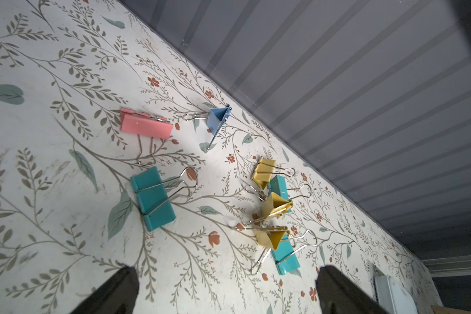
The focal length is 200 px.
How far ahead of the fingertips is the pink binder clip at <140, 123>, measured along the gripper's pointing direction in metres? Roughly is fine.
0.14 m
Suppose you drive the end effector forward by 0.1 m. Would you still come up short of the blue binder clip at <153, 200>?
no
How far do the arm's fingertips sit from the yellow binder clip at <263, 172> in metres? Roughly is fine.
0.21 m
Is the blue binder clip at <153, 200> to the gripper's left or to its right?
left
Does the direction the gripper faces take it within 0.05 m of the pink binder clip at <140, 123>?
no
